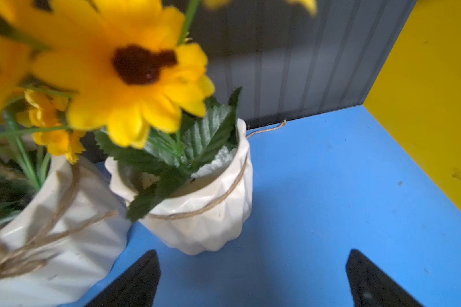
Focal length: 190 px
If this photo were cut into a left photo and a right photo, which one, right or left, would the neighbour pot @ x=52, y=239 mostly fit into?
left
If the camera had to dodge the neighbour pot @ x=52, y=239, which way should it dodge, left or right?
right
